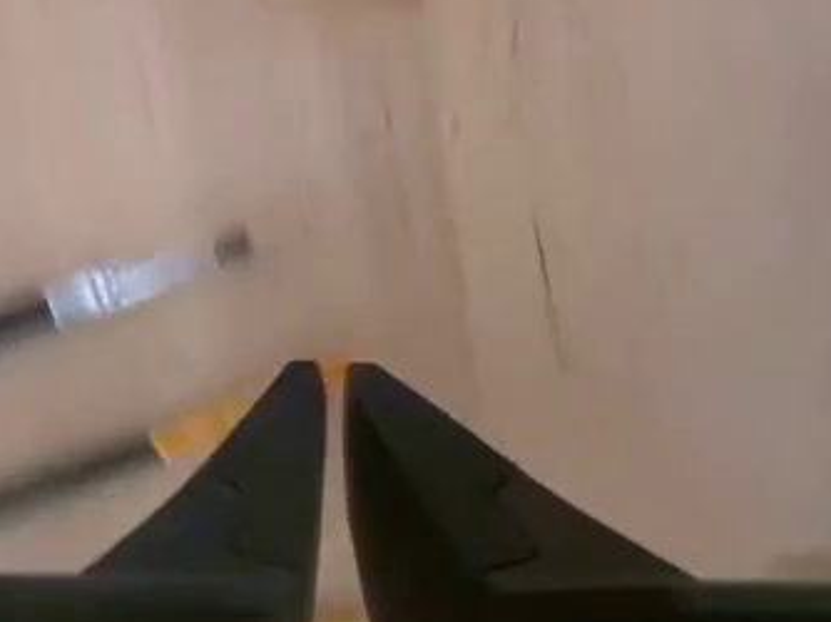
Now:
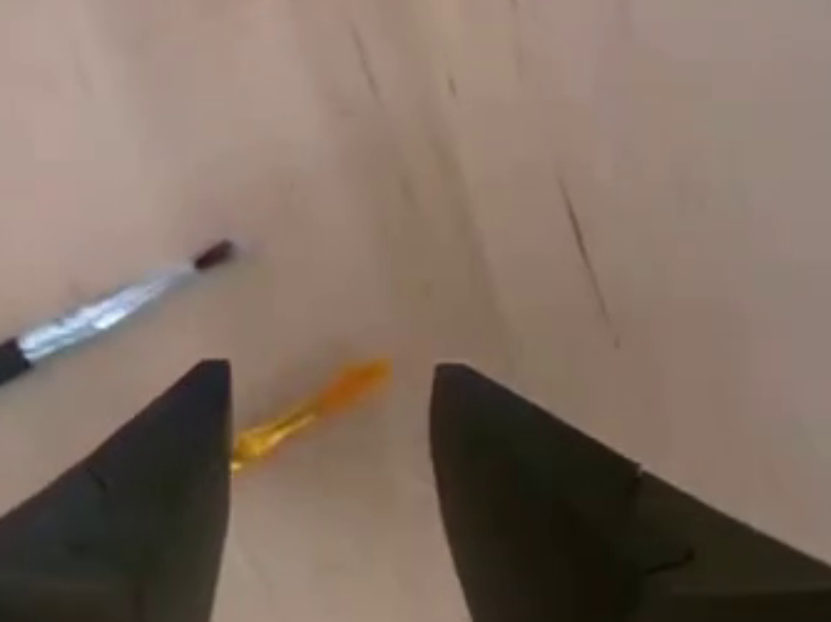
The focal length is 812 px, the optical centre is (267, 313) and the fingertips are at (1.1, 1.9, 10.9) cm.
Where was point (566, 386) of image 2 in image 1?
[515, 400]
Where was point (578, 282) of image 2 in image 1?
[538, 312]
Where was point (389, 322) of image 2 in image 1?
[374, 324]
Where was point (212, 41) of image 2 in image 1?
[254, 56]
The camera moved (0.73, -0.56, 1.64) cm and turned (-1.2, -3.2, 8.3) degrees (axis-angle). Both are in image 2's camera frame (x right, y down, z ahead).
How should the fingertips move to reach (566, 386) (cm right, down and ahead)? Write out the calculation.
Match in image 1: (515, 400)
Lens distortion: small
Corrected for the turn = (515, 400) rotated by (1.2, 3.2, -8.3) degrees = (574, 344)
Parallax in y = 344 − 386 = -42 px
Pixels from centre = 344 − 313 = 31 px
Depth = (focal length × move down − pixels from centre × move ahead) ÷ parallax = (812 × (-0.56) − 31 × 1.64) ÷ (-42) = (-454.72 − 50.84) ÷ (-42) = -505.56 ÷ (-42) = 12.0 cm
Right of the camera = (x − centre x) × depth ÷ focal length = (566 − 267) × 12.0 ÷ 812 = 4.4 cm
Down from the camera = (y − centre y) × depth ÷ focal length = (386 − 313) × 12.0 ÷ 812 = 1.1 cm
From the fingertips = (right, down, depth) − fingertips = (4.4, 1.1, 12.0) − (1.1, 1.9, 10.9) = (3.3, -0.8, 1.1) cm
If I closed now, would that point be between the fingertips? maybe
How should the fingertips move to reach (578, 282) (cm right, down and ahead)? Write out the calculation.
Match in image 1: (538, 312)
Lens distortion: small
Corrected for the turn = (538, 312) rotated by (1.2, 3.2, -8.3) degrees = (585, 252)
Parallax in y = 252 − 282 = -30 px
Pixels from centre = 252 − 313 = -61 px
Depth = (focal length × move down − pixels from centre × move ahead) ÷ parallax = (812 × (-0.56) − (-61) × 1.64) ÷ (-30) = (-454.72 − (-100.04)) ÷ (-30) = -354.68 ÷ (-30) = 11.8 cm
Right of the camera = (x − centre x) × depth ÷ focal length = (578 − 267) × 11.8 ÷ 812 = 4.5 cm
Down from the camera = (y − centre y) × depth ÷ focal length = (282 − 313) × 11.8 ÷ 812 = -0.5 cm
From the fingertips = (right, down, depth) − fingertips = (4.5, -0.5, 11.8) − (1.1, 1.9, 10.9) = (3.4, -2.4, 0.9) cm
If I closed now, would that point be between the fingertips? no
